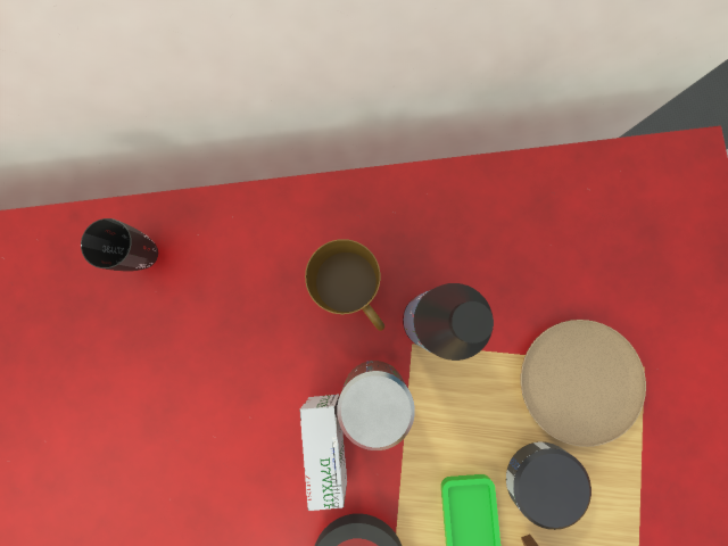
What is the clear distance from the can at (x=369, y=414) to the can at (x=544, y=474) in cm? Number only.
13.8
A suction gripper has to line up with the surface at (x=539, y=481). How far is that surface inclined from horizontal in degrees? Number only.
0
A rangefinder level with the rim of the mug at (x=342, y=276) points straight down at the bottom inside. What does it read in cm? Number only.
7.0
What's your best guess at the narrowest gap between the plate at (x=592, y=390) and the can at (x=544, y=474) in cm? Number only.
0.7
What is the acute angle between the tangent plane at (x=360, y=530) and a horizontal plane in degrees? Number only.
0
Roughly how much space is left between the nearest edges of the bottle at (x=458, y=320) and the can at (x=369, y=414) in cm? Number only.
3.8
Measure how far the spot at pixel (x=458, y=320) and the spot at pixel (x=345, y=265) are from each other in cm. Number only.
24.1
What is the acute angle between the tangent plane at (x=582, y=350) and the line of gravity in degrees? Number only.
90
